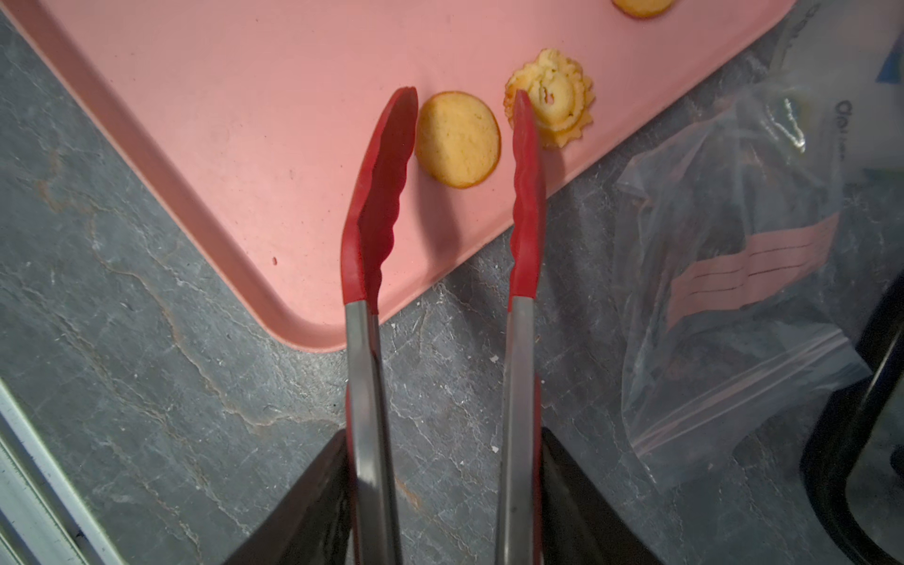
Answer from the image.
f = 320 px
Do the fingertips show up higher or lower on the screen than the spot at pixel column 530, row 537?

Higher

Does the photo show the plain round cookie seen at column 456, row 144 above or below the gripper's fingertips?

Above

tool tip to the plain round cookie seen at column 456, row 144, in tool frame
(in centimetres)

right by 0.4, then up by 7.2, then forward by 9.7

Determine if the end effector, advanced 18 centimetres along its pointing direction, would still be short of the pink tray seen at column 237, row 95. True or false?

False

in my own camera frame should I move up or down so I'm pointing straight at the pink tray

up

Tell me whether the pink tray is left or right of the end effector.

left

